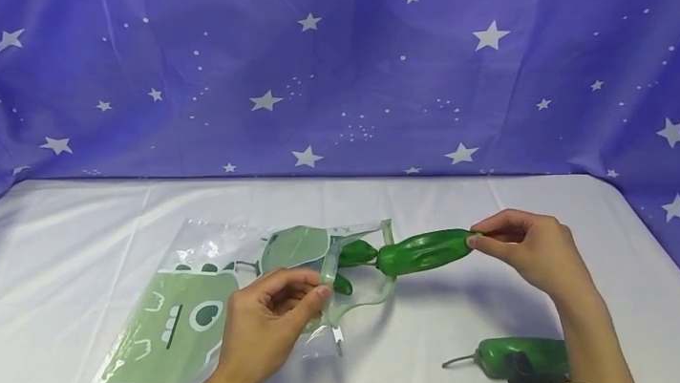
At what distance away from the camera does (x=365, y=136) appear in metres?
0.670

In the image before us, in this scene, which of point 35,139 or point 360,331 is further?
point 35,139

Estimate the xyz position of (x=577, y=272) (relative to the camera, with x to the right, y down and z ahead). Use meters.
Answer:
(0.219, 0.081, 0.433)

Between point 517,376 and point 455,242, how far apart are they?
5.91 inches

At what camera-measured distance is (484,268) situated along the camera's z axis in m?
0.632

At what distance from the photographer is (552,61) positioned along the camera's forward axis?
60.1 centimetres

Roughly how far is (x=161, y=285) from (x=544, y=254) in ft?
1.486

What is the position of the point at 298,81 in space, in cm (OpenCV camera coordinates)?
(-5.7, -16.5, 59.0)

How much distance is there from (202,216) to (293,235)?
0.174m

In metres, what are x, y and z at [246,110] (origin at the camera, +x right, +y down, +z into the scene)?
(-0.132, -0.126, 0.617)

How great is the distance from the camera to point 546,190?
762 millimetres

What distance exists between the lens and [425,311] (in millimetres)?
581

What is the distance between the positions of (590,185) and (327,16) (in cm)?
54.8

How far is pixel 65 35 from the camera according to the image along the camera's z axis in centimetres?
52.1

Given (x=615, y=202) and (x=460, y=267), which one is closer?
(x=460, y=267)

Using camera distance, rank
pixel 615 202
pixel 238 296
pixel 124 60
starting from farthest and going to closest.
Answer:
pixel 615 202 > pixel 124 60 > pixel 238 296

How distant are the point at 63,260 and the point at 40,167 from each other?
0.199 m

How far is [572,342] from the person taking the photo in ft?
1.359

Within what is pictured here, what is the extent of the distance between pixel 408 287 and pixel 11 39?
61.3 cm

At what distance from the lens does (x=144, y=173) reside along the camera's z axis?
2.339 ft

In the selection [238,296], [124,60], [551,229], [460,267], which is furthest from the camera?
[460,267]

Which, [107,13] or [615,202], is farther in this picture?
[615,202]

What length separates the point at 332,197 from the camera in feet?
2.417
